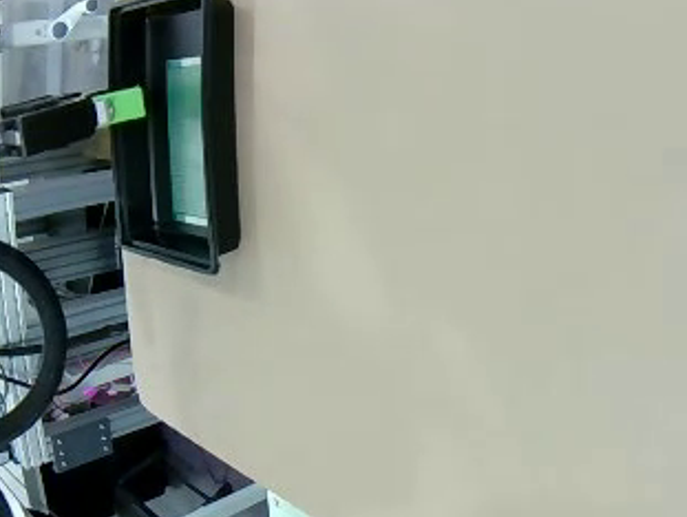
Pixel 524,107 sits 34.8 cm from the camera.
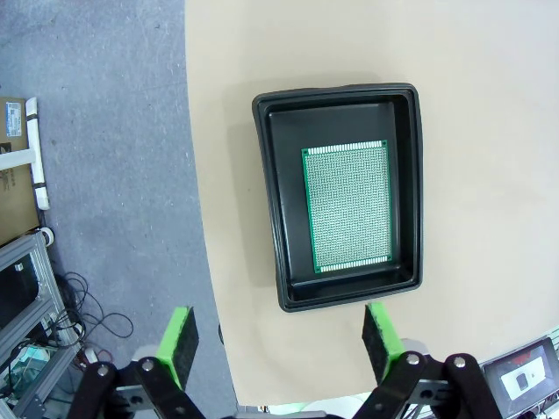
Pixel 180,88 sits 106.7 cm from the camera.
